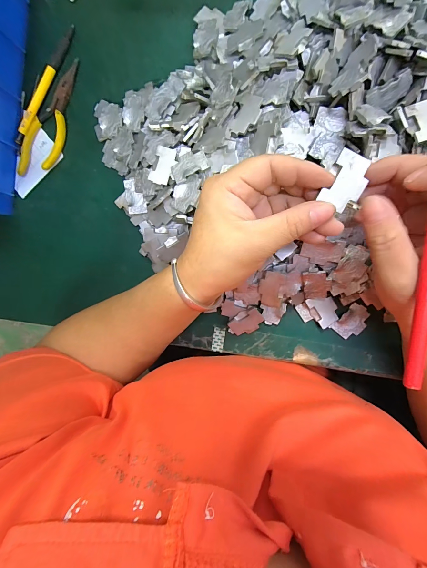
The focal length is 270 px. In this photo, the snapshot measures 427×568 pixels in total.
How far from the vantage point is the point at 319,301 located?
0.884 ft

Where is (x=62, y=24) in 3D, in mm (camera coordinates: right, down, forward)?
(-172, -295, 303)

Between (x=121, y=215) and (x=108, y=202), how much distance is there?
0.023m

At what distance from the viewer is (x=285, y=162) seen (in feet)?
0.545

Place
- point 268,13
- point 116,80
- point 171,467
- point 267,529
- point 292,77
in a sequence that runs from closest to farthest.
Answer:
point 267,529 < point 171,467 < point 292,77 < point 268,13 < point 116,80

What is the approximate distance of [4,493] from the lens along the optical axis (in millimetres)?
120

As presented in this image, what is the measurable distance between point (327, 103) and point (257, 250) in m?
0.166

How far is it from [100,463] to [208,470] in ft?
0.199

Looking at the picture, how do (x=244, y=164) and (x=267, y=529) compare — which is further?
(x=244, y=164)

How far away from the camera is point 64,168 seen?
12.52 inches

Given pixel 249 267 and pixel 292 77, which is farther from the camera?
pixel 292 77

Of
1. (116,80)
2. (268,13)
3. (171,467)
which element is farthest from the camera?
(116,80)

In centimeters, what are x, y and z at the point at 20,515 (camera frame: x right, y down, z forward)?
(-8.3, 10.0, 11.5)

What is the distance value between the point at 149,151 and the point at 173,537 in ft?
0.958

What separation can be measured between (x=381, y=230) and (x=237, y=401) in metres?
0.155

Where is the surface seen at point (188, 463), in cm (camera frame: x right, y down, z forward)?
(-1.5, 10.6, 15.6)

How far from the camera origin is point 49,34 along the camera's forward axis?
0.997 ft

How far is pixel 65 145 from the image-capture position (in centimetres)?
31.2

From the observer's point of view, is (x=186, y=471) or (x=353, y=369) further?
(x=353, y=369)

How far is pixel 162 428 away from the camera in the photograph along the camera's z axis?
0.167 meters

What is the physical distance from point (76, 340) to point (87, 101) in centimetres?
26.4

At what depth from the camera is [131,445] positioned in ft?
0.498

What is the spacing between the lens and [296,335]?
283 millimetres
